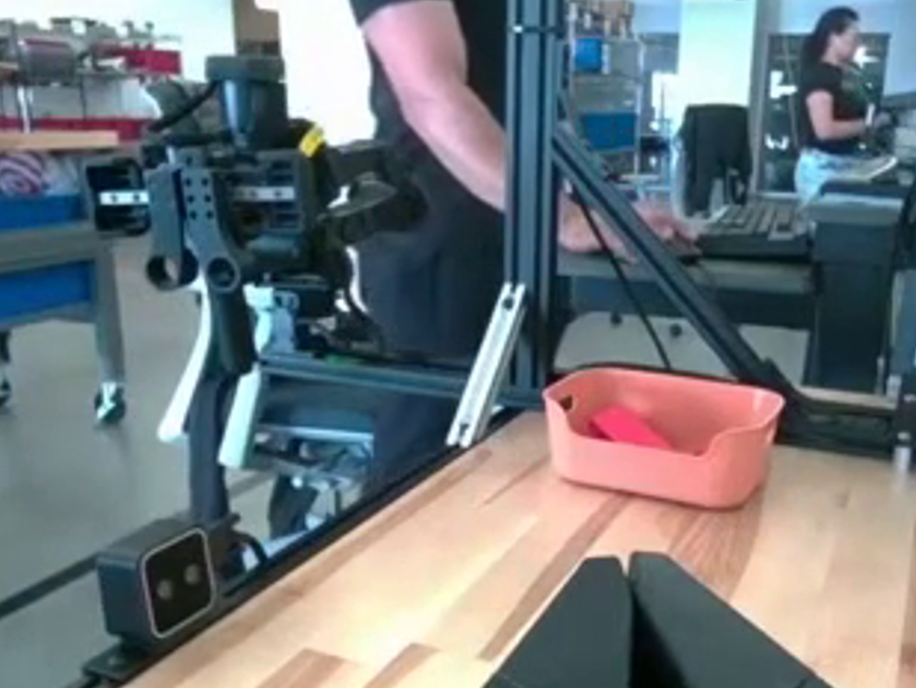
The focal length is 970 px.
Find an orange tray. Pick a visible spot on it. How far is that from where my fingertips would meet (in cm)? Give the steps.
Where the fingertips would meet: pixel (619, 600), depth ≈ 10.9 cm
Orange tray: pixel (677, 398), depth ≈ 72.8 cm
Forward = object depth − fingertip depth = 72.8 − 10.9 = 61.9 cm
Right of the fingertips ≈ 10.3 cm
Down from the fingertips ≈ -4.7 cm
Distance = √(forward² + right² + down²) = √(61.9² + 10.3² + (-4.7)²) = 62.9 cm
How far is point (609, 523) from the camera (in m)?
0.607
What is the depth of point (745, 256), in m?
1.317
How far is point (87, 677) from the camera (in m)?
0.441
